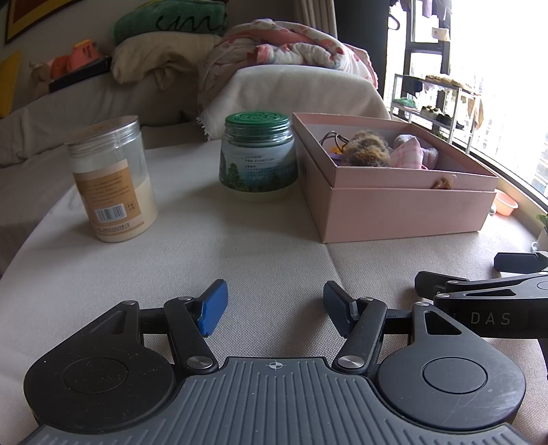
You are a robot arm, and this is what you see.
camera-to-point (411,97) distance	2151 millimetres.
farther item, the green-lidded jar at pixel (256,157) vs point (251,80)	Point (251,80).
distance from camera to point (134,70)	710 millimetres.
